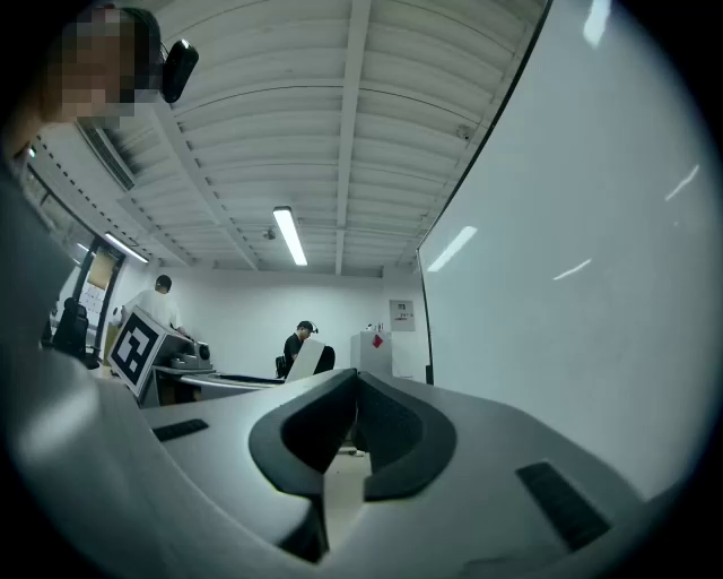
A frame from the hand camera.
the surface at [209, 338] depth estimate: 8 feet
the surface at [349, 131] distance to camera: 3 feet
measured depth of the surface at [210, 221]: 6 feet
the surface at [311, 221]/the surface at [395, 143] closer to camera: the surface at [395, 143]
less depth (the surface at [480, 183] vs the surface at [308, 316]): the surface at [480, 183]
